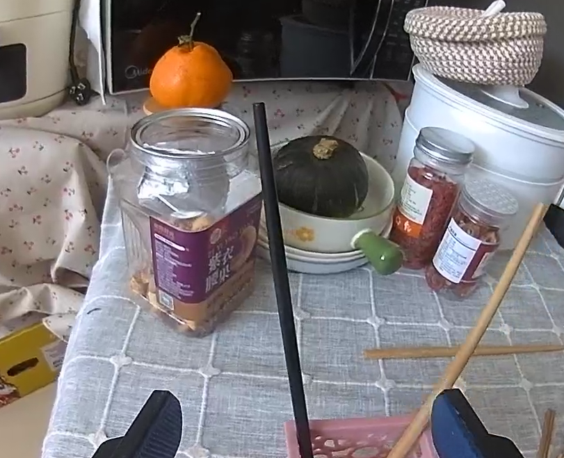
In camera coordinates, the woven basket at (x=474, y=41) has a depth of 16.0 inches.
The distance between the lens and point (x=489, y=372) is 13.7 inches.
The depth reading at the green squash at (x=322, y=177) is 15.7 inches.
